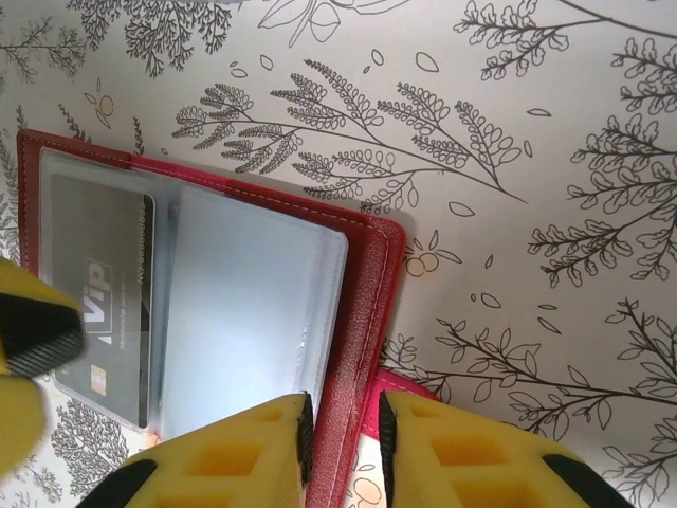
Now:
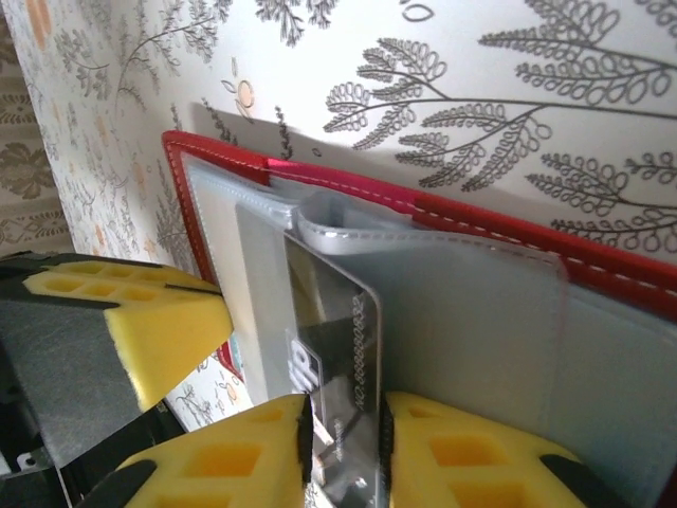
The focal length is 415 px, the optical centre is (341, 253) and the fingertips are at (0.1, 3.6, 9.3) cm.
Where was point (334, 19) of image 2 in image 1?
[187, 67]
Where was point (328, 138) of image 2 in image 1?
[174, 141]
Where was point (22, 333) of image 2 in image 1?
out of view
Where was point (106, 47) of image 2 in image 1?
out of view
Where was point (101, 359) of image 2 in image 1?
out of view
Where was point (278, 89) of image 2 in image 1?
[138, 105]
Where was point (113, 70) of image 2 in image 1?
out of view
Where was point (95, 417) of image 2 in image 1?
out of view
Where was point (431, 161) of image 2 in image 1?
[242, 156]
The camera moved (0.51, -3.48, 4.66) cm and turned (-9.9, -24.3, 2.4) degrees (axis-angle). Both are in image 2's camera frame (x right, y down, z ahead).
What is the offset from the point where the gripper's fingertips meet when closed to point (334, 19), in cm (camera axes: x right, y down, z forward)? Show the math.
Match in image 1: (187, 67)
Lens distortion: small
Without the rotation = (187, 67) rotated by (9.9, 24.3, -2.4) degrees = (355, -8)
Shift in y = -8 - 19 = -27 px
Pixels from centre = -8 - 253 = -261 px
Depth = (focal length · move down - pixels from centre · move ahead) / shift = (415 · (-3.48) - (-261) · 4.66) / (-27) = (-1444.2 - (-1216.26)) / (-27) = -227.94 / (-27) = 8.4 cm
Right of the camera = (x - centre x) · depth / focal length = (334 - 341) · 8.4 / 415 = -0.1 cm
Down from the camera = (y - centre y) · depth / focal length = (19 - 253) · 8.4 / 415 = -4.7 cm
From the fingertips = (right, down, depth) - fingertips = (-0.1, -4.7, 8.4) - (0.1, 3.6, 9.3) = (-0.2, -8.3, -0.9) cm
Would closing now pinch that exact spot? no
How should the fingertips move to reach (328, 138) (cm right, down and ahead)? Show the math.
Match in image 1: (174, 141)
Lens distortion: small
Without the rotation = (174, 141) rotated by (9.9, 24.3, -2.4) degrees = (349, 74)
Shift in y = 74 - 138 = -64 px
Pixels from centre = 74 - 253 = -179 px
Depth = (focal length · move down - pixels from centre · move ahead) / shift = (415 · (-3.48) - (-179) · 4.66) / (-64) = (-1444.2 - (-834.14)) / (-64) = -610.06 / (-64) = 9.5 cm
Right of the camera = (x - centre x) · depth / focal length = (328 - 341) · 9.5 / 415 = -0.3 cm
Down from the camera = (y - centre y) · depth / focal length = (138 - 253) · 9.5 / 415 = -2.6 cm
From the fingertips = (right, down, depth) - fingertips = (-0.3, -2.6, 9.5) - (0.1, 3.6, 9.3) = (-0.4, -6.2, 0.2) cm
Would closing now pinch that exact spot? no
